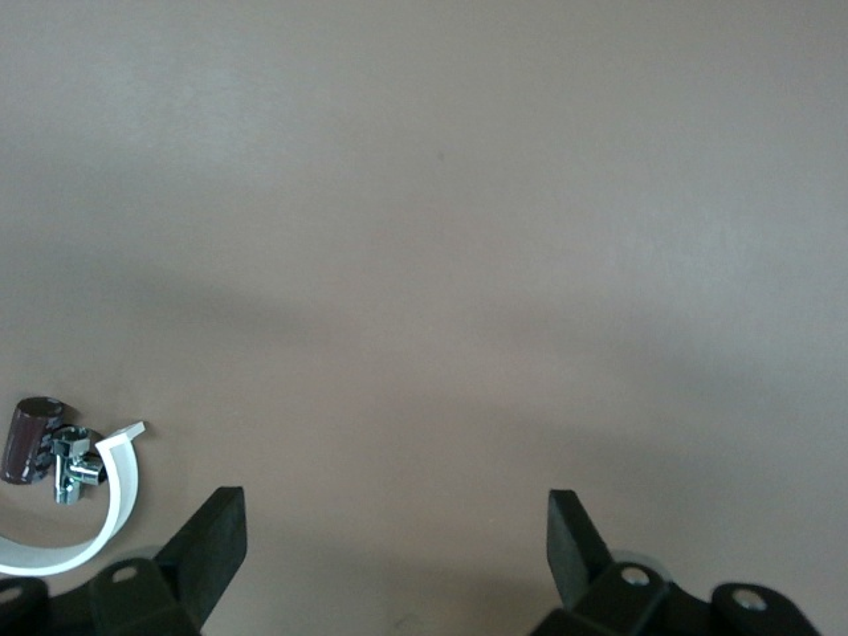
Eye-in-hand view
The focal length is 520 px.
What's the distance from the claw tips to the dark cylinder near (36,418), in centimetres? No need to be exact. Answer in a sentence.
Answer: Right now, the dark cylinder near (36,418) is 35 centimetres from the gripper tips.
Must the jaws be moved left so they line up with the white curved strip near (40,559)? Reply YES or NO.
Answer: YES.
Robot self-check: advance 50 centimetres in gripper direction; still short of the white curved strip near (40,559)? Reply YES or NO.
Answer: NO.
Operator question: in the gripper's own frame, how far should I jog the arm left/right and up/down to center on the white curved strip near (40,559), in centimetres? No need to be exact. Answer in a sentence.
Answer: The in-plane displacement from the gripper axis to the white curved strip near (40,559) amounts to 30 centimetres left and 15 centimetres down.
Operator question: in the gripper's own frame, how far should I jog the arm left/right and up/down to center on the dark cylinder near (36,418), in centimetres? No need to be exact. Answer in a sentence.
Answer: In the end effector's frame, pointing the fingers straight at the dark cylinder near (36,418) calls for a shift of 28 centimetres left and 3 centimetres down.
